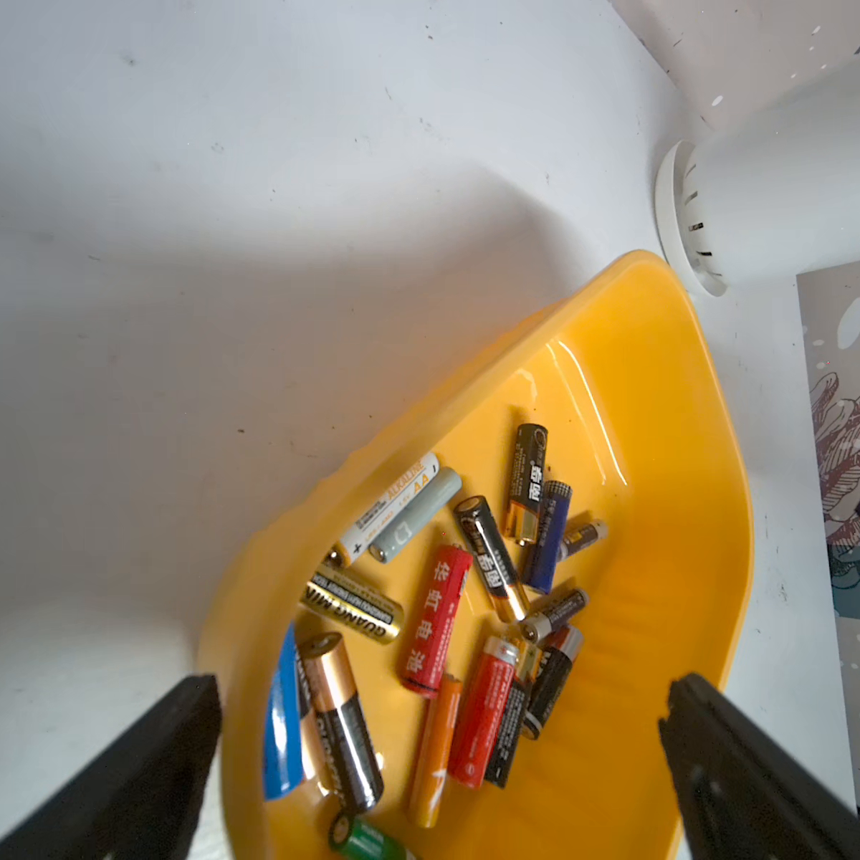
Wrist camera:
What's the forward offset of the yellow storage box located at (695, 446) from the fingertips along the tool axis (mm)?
153 millimeters
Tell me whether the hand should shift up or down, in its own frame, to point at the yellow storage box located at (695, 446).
Down
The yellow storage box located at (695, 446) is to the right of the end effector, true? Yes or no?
Yes
